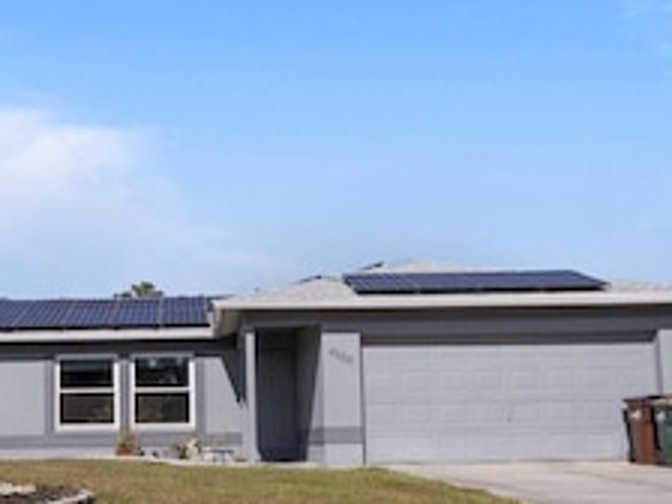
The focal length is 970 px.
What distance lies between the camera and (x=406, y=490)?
9.81m

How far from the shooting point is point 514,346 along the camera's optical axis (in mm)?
16700

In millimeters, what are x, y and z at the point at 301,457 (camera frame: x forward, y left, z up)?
(17405, 657, -3732)

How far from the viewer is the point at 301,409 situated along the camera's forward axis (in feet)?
57.3

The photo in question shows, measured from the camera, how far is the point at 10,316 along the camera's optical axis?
18.3m

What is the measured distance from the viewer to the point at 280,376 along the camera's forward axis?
1799 centimetres

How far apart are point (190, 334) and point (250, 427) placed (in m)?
2.30

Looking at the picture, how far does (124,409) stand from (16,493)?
991 centimetres

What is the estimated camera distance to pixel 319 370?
15.8 metres

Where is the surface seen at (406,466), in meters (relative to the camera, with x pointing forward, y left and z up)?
(15.34, -1.05, -3.39)

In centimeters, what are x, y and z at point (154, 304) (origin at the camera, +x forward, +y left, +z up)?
(1976, 378, -110)

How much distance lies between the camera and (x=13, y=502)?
23.5ft

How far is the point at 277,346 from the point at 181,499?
9.84m

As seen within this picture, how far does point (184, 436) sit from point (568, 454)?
21.5 feet

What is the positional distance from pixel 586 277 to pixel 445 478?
6.56 meters

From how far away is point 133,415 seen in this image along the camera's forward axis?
17.4 metres

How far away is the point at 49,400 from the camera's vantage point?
17210 millimetres

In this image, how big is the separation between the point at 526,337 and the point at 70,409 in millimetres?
8120
